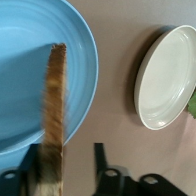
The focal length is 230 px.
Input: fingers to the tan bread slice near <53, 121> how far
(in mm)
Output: 34
